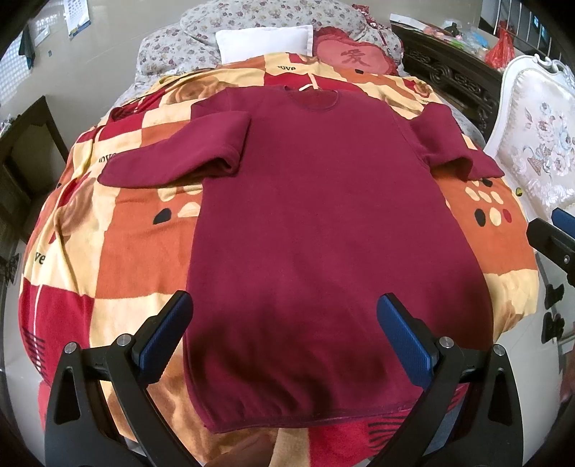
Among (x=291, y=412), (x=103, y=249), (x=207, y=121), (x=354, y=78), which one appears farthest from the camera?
(x=354, y=78)

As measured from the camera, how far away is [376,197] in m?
0.264

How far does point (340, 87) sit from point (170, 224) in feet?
1.704

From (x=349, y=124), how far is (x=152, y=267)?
35.8cm

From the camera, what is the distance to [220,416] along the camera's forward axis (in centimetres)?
13.4

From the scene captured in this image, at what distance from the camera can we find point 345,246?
0.226m

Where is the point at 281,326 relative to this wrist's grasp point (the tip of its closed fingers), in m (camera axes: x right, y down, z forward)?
(-0.002, 0.046, 0.054)

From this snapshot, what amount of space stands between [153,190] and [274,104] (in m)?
0.243

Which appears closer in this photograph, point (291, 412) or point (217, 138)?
point (291, 412)

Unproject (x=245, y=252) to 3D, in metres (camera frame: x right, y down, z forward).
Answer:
(-0.039, 0.017, 0.223)

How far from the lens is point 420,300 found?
0.629 ft

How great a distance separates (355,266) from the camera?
214 mm

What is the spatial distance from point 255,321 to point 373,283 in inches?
4.71

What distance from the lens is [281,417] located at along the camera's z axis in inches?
5.40

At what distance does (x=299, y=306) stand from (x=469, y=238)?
0.941ft

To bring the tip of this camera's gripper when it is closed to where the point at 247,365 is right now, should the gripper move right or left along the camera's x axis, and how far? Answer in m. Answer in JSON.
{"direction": "left", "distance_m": 0.032}

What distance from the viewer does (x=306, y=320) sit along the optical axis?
187 mm

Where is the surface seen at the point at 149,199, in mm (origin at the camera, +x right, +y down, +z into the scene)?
(-188, -50, 265)

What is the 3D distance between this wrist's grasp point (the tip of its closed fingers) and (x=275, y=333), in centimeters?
7.3

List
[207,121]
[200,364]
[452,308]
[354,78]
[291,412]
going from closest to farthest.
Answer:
[291,412] → [200,364] → [452,308] → [207,121] → [354,78]

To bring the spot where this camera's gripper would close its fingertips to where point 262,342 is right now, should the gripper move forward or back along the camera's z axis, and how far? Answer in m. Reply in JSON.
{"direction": "forward", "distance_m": 0.047}

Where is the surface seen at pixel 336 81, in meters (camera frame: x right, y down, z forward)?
(0.143, -0.421, 0.487)

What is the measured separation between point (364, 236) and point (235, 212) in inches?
5.80

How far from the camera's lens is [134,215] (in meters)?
0.249

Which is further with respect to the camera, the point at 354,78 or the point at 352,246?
the point at 354,78

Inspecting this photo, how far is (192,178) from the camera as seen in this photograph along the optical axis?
0.279 metres

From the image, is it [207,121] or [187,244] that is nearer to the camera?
[187,244]
